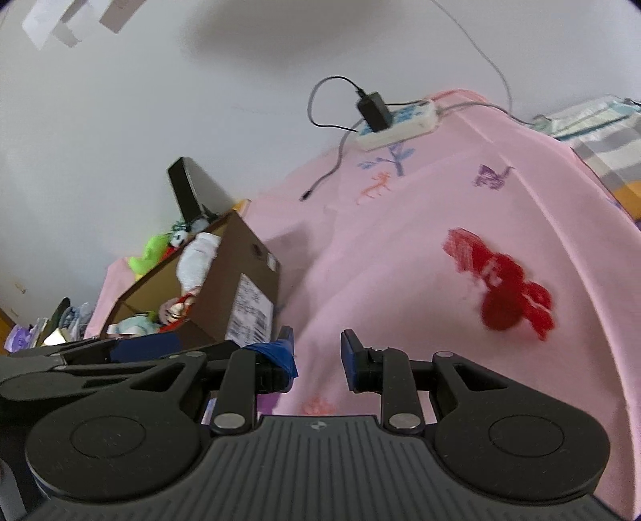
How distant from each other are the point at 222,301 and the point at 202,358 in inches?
7.76

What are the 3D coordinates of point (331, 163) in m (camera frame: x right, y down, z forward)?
(0.023, -0.200, 0.590)

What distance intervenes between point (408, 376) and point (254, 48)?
645 mm

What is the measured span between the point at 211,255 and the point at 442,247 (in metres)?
0.234

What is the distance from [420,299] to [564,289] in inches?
4.98

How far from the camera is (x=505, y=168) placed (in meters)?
0.291

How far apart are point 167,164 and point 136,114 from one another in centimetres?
16.0

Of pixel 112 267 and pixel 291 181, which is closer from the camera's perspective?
pixel 291 181

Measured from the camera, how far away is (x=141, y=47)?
0.456 meters

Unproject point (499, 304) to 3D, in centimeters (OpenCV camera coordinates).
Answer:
(12.2, 3.0, 17.7)

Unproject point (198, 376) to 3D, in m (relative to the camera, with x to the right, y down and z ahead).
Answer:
(-0.035, 0.033, 0.076)

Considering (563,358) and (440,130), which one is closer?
(563,358)

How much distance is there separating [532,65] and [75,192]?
1322 mm

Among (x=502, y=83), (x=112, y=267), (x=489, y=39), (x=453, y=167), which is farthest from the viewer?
(x=112, y=267)

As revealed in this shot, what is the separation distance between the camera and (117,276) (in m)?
0.802

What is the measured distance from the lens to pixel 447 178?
0.344 metres

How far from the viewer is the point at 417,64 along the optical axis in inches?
19.65

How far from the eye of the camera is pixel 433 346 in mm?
212

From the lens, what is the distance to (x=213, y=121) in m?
0.595

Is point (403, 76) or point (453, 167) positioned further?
point (403, 76)

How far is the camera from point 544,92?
477mm

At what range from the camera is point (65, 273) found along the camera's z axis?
0.929 meters

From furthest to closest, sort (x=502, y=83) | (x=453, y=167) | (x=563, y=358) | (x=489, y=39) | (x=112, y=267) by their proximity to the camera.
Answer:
1. (x=112, y=267)
2. (x=502, y=83)
3. (x=489, y=39)
4. (x=453, y=167)
5. (x=563, y=358)
